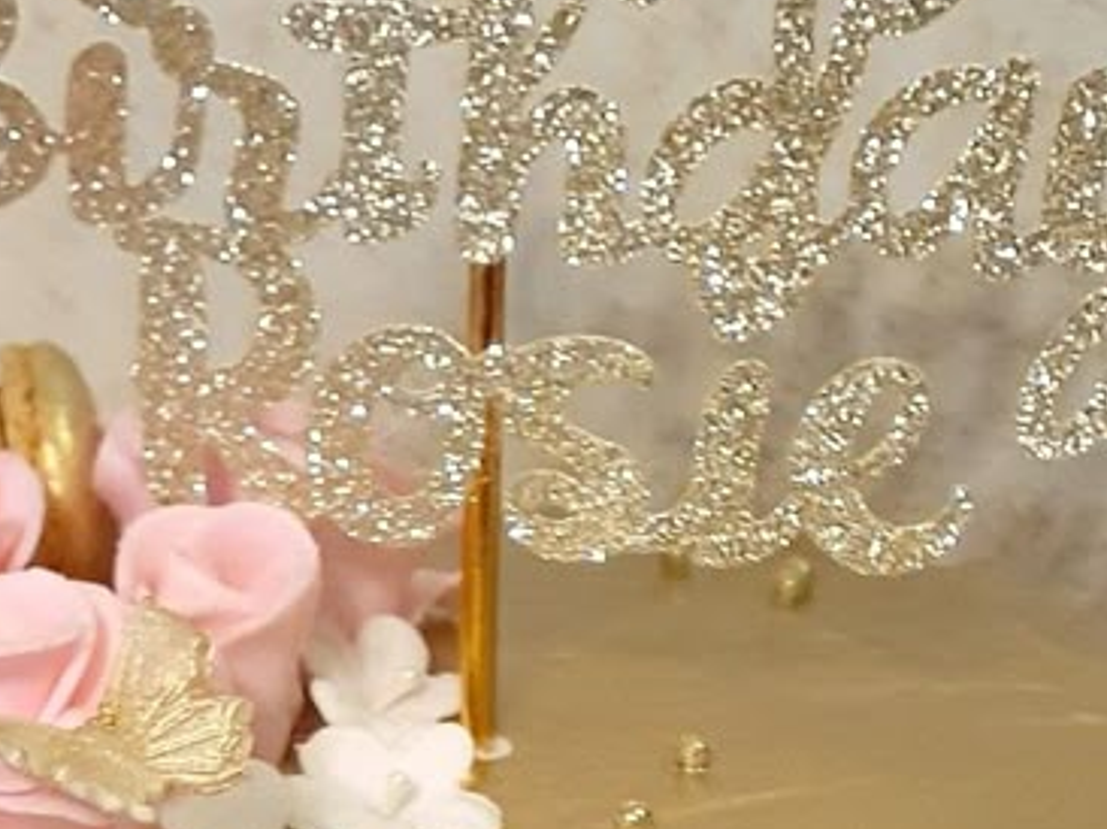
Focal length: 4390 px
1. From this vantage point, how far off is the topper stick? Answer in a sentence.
The range from the camera to the topper stick is 49.6cm.
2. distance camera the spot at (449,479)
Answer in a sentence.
The camera sees the spot at (449,479) at a depth of 47.9cm.
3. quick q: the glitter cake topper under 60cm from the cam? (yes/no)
yes
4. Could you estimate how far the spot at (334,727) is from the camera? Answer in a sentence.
The range from the camera to the spot at (334,727) is 49.8cm.
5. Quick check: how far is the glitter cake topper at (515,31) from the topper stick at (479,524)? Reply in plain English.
Straight-line distance, the glitter cake topper at (515,31) to the topper stick at (479,524): 6.0cm.
